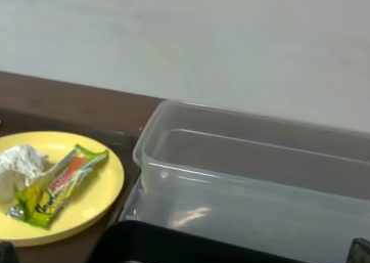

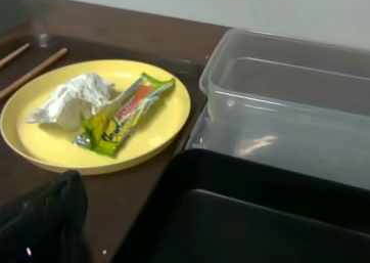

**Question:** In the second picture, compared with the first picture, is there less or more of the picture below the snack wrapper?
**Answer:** More

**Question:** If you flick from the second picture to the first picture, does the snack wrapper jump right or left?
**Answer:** Left

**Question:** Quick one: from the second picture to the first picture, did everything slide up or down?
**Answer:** Down

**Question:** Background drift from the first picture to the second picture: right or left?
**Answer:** Right

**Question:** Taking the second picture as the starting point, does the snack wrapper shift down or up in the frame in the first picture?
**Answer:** Down

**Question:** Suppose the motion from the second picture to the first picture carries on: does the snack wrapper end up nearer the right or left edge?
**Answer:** Left

